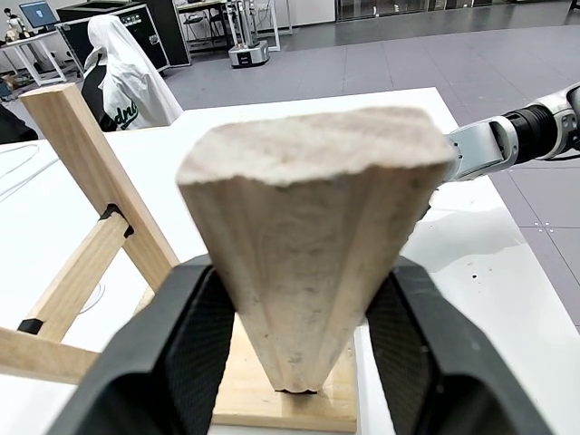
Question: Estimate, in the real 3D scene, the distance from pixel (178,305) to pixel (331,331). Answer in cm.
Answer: 5.0 cm

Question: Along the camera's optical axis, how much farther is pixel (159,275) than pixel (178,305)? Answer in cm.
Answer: 16.2 cm

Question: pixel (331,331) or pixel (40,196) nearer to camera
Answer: Pixel (331,331)

